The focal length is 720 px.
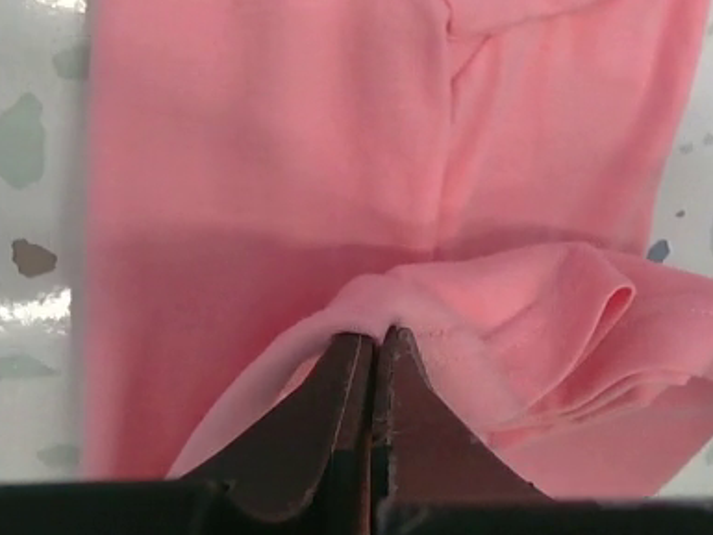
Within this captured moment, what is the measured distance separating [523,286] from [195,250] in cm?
8.8

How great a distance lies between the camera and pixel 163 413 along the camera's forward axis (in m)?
0.206

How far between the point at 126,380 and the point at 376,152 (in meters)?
0.091

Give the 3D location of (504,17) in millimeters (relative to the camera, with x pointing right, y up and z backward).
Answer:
(44, 74, -206)

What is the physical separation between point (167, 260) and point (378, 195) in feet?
0.200

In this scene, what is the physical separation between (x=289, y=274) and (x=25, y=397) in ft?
0.243

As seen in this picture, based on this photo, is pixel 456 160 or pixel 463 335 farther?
pixel 456 160

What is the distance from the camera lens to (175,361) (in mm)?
203

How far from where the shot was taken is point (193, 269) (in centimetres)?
19.7

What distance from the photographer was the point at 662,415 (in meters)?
0.217

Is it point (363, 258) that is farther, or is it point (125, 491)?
point (363, 258)

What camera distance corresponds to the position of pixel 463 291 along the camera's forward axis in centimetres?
18.4

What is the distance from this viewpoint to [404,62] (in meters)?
0.197

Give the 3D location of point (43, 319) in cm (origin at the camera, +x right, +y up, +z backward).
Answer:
(-7.8, -1.3, -18.9)

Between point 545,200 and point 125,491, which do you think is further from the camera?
point 545,200

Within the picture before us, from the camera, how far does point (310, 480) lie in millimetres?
76

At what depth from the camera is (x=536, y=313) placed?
0.644 ft
